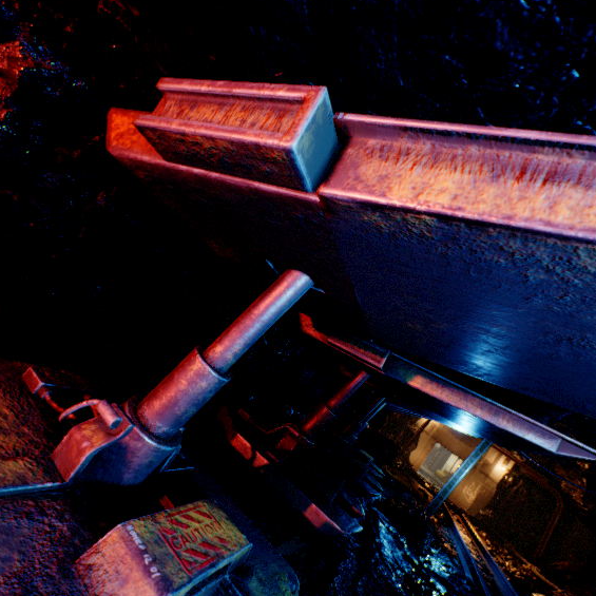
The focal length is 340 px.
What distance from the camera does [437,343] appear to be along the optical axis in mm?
1867

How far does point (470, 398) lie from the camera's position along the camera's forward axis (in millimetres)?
3280

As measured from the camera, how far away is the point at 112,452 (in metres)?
1.63

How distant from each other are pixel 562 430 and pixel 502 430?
6275 millimetres

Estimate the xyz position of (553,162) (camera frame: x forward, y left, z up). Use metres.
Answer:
(0.83, -0.59, 0.31)

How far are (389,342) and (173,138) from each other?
176cm

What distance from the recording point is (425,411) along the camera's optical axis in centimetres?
608

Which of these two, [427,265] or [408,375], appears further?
[408,375]

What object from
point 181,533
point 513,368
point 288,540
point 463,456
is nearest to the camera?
point 181,533

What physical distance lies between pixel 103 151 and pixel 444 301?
2818 mm

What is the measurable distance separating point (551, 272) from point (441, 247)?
267mm

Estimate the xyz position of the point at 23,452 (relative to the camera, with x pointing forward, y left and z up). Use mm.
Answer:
(1479, 1279, -718)

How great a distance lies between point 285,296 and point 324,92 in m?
1.03

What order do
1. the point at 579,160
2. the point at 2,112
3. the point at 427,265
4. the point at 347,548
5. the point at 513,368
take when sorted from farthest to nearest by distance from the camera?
the point at 347,548, the point at 2,112, the point at 513,368, the point at 427,265, the point at 579,160

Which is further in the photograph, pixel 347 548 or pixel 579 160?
pixel 347 548

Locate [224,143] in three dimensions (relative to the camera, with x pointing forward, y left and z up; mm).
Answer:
(1031, 226, 462)

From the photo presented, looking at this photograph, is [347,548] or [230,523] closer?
[230,523]

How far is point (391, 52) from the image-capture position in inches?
34.7

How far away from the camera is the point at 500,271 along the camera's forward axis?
99 centimetres

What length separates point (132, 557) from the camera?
3.95ft

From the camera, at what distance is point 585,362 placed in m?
1.30

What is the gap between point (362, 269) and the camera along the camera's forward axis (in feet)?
4.51

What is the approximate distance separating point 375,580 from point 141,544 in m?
2.94
